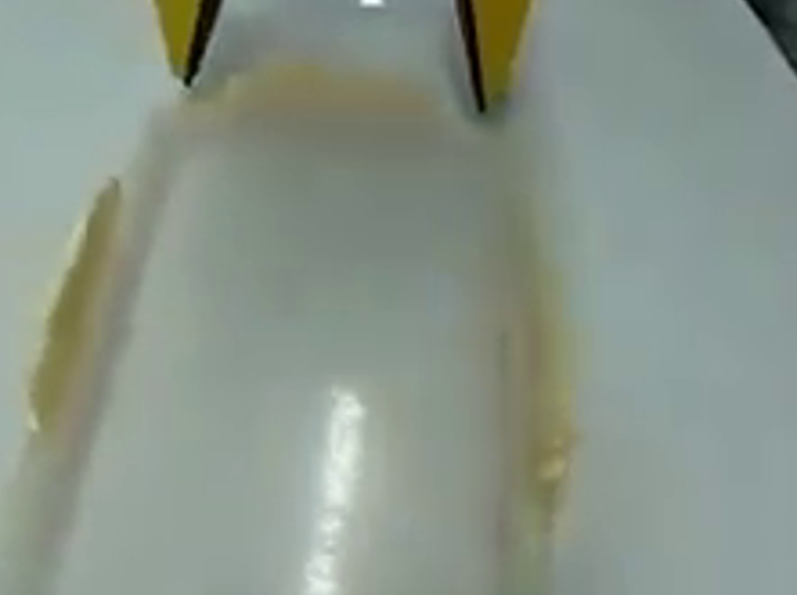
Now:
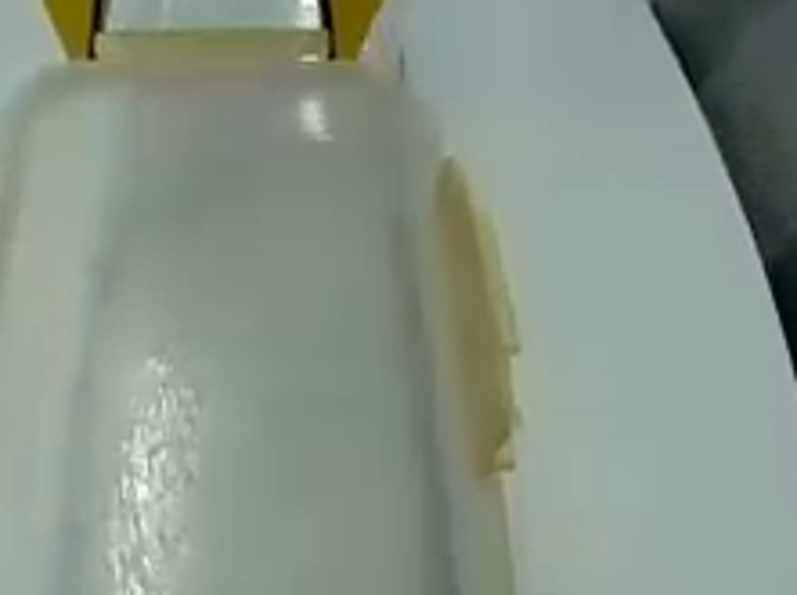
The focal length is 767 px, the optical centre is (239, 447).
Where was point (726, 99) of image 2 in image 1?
[791, 45]
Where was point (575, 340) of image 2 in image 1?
[681, 188]
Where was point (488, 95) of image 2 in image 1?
[572, 6]
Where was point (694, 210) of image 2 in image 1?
[776, 109]
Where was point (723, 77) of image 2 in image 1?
[786, 27]
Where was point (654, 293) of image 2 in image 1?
[750, 164]
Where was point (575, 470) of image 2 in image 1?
[700, 294]
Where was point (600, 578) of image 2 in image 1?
[742, 396]
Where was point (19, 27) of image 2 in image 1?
out of view
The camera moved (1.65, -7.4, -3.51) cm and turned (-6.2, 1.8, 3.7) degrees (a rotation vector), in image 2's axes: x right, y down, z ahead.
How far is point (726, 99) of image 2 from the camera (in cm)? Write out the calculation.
In image 1: (791, 45)
Lens distortion: too large to triangulate
Depth ~ 27.6 cm
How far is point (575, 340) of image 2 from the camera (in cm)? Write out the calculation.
In image 1: (681, 188)
Lens distortion: too large to triangulate
Depth ~ 22.3 cm
